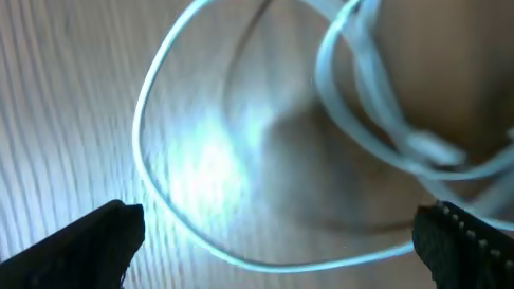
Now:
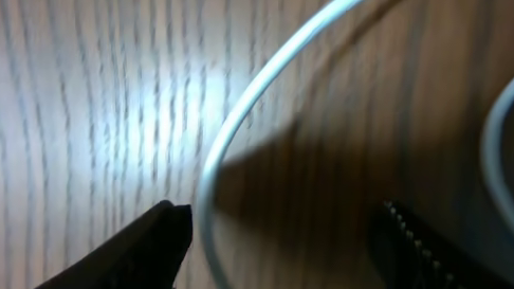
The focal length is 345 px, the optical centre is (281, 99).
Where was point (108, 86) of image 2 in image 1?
[102, 111]
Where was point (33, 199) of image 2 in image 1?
[69, 198]
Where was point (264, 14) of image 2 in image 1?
[181, 44]
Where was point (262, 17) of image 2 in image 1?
[180, 46]
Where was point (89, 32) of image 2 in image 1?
[86, 80]
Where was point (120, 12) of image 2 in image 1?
[102, 64]
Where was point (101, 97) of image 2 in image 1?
[99, 119]
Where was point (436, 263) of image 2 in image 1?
on the gripper
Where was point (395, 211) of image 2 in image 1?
on the gripper
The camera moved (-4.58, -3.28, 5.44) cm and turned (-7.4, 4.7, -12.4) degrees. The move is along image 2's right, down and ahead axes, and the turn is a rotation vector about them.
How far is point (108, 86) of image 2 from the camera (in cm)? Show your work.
Match in image 1: (102, 111)
Lens distortion: small
Without the rotation = (102, 111) rotated by (7.4, -4.7, 12.4) degrees = (69, 22)
Shift in y = 22 - 86 = -64 px
Pixels from centre = 22 - 99 = -77 px
Depth = (focal length * move down - pixels from centre * move ahead) / shift = (345 * (-3.28) - (-77) * 5.44) / (-64) = (-1131.6 - (-418.88)) / (-64) = -712.72 / (-64) = 11.1 cm
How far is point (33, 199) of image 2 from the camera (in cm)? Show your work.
Match in image 1: (69, 198)
Lens distortion: small
Without the rotation = (69, 198) rotated by (7.4, -4.7, 12.4) degrees = (20, 104)
Shift in y = 104 - 199 = -95 px
Pixels from centre = 104 - 99 = 5 px
Depth = (focal length * move down - pixels from centre * move ahead) / shift = (345 * (-3.28) - 5 * 5.44) / (-95) = (-1131.6 - 27.2) / (-95) = -1158.8 / (-95) = 12.2 cm
